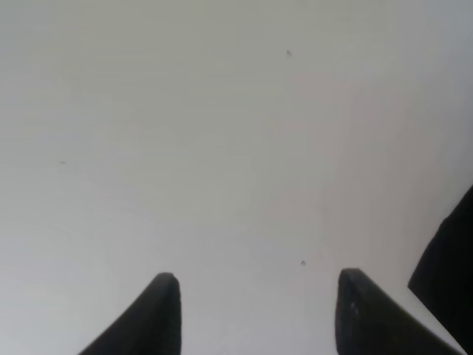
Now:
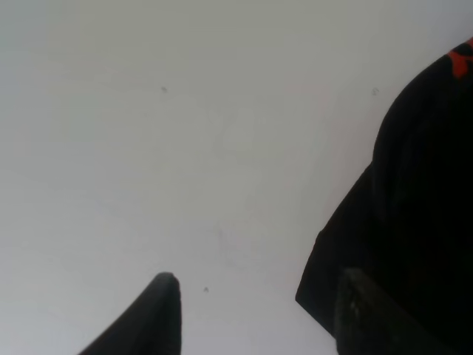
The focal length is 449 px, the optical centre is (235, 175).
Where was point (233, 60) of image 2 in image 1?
[363, 34]
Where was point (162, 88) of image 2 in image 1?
[284, 53]
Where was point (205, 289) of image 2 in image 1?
[302, 263]
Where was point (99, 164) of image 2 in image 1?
[209, 121]
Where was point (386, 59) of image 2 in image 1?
out of view
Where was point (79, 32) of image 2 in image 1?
out of view
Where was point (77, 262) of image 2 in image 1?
[175, 216]
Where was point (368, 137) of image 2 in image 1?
out of view
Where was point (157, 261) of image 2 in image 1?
[256, 228]
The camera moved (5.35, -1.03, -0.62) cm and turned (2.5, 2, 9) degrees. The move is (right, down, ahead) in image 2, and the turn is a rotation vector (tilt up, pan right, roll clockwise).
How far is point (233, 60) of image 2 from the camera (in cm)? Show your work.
Same point in image 1: (363, 34)
Lens distortion: small
Corrected for the turn = (363, 34) rotated by (-2.5, -2, -9) degrees = (323, 40)
Shift in x = 323 - 233 = 90 px
Pixels from centre = 323 - 235 = 88 px
Depth = (focal length * move right - pixels from centre * move ahead) / shift = (449 * 5.35 - 88 * (-0.62)) / 90 = (2402.15 - (-54.56)) / 90 = 2456.71 / 90 = 27.3 cm
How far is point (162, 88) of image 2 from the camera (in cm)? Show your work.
Same point in image 1: (284, 53)
Lens distortion: small
Corrected for the turn = (284, 53) rotated by (-2.5, -2, -9) degrees = (250, 69)
Shift in x = 250 - 162 = 88 px
Pixels from centre = 250 - 235 = 15 px
Depth = (focal length * move right - pixels from centre * move ahead) / shift = (449 * 5.35 - 15 * (-0.62)) / 88 = (2402.15 - (-9.3)) / 88 = 2411.45 / 88 = 27.4 cm
